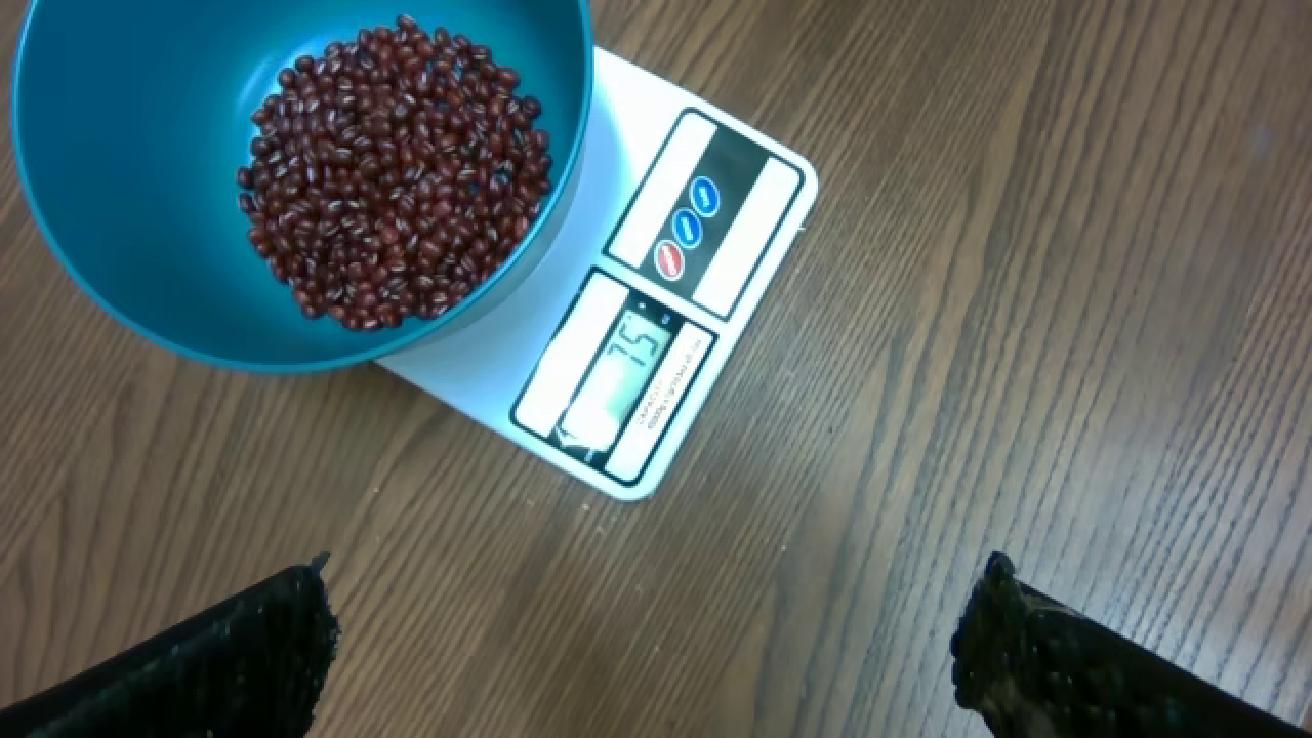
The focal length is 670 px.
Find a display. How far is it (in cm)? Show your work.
Position in the image: (626, 361)
Edge pixels: (579, 446), (649, 320)
Apparent size = √((649 − 579)² + (446 − 320)²) = 144 px
Physical size ≈ 5.5 cm
Depth = focal length × physical size ÷ apparent size = 670 × 5.5 ÷ 144 = 25.6 cm
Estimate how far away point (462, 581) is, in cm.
26.7
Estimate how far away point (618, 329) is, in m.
0.26
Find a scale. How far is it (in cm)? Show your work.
Position in the image: (581, 367)
Edge pixels: (510, 440), (702, 101)
Apparent size = √((702 − 510)² + (440 − 101)²) = 390 px
Physical size ≈ 15.2 cm
Depth = focal length × physical size ÷ apparent size = 670 × 15.2 ÷ 390 = 26.1 cm
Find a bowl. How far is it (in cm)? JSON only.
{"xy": [144, 72], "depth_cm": 21.7}
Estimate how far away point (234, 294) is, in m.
0.23
